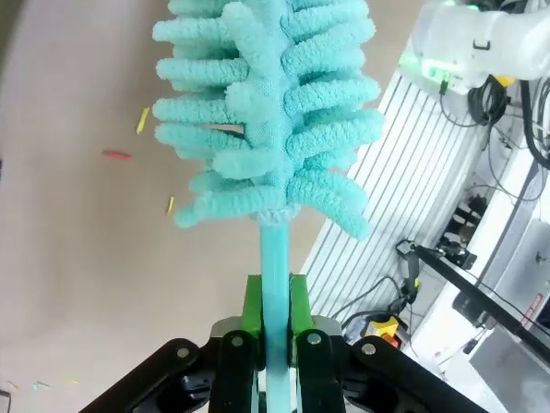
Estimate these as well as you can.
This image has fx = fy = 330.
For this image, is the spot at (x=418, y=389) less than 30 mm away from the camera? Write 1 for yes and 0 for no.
0
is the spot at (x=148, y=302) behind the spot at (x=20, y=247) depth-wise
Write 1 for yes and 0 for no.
1
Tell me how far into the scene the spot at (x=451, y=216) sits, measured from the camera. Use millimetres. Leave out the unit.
807
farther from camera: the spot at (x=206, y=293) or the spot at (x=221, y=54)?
spot at (x=206, y=293)
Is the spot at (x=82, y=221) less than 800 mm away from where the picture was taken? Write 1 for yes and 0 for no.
1
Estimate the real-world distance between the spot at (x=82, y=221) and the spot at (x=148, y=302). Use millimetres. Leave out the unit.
144
